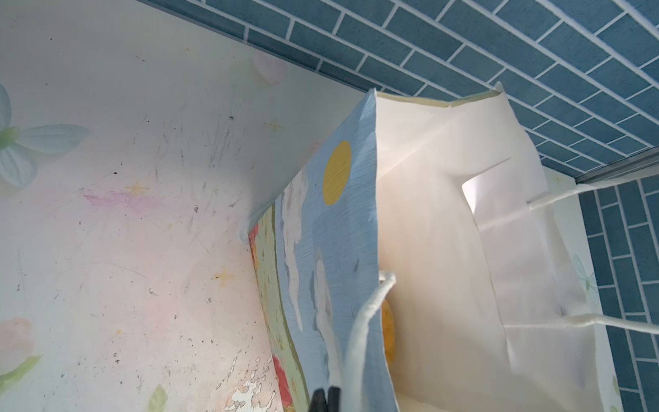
Prompt: Estimate the extra distance from the camera to point x=286, y=11 compared with point x=233, y=284. Report lengths in centimetres. A rough figure will do. Say it as you would aloud.
Response: Eleven centimetres.

Prompt: How far is point x=204, y=221 from me, looking through this camera, in centimetres? A rough figure will do. Say it as you would aloud.
Response: Thirty-five centimetres.

Prompt: What's the spatial distance between point x=204, y=221 and point x=286, y=11, in centimetres? A rough figure will do. Say it as you would aloud.
Response: Thirty-one centimetres.

Prompt: Depth of point x=232, y=293 from the viewer, in centimetres? A rough figure will do. Say it as you would aloud.
Response: Thirty-three centimetres.

Prompt: Find the distance between point x=279, y=330 and point x=490, y=15. Report lengths in centimetres. A rough figure will do. Say it as you would aloud.
Response: Forty-eight centimetres.

Prompt: What distance is point x=279, y=330 from the camera at, in centimetres? A rough figure will do. Say it as you would aloud.
Response: Twenty-six centimetres.

Prompt: Farther one, point x=490, y=15 or point x=8, y=123?
Response: Point x=490, y=15.

